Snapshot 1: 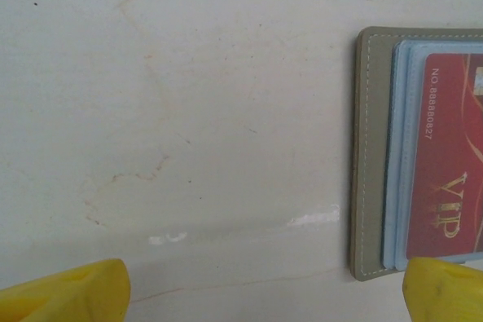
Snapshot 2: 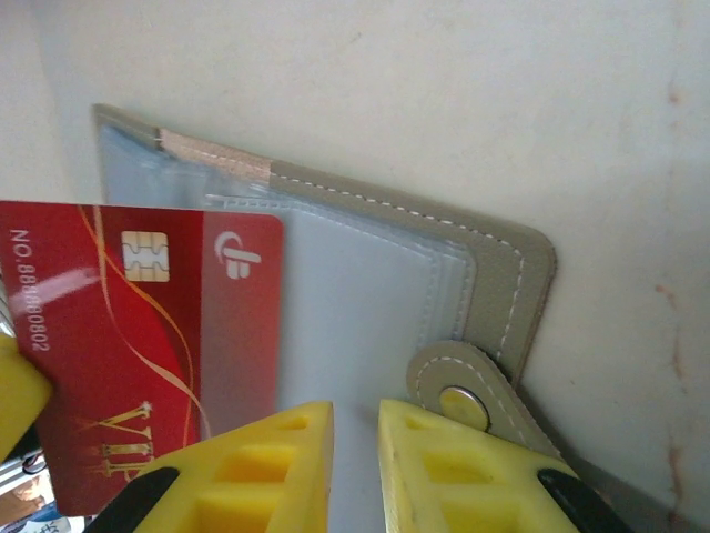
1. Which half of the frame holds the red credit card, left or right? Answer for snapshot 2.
left
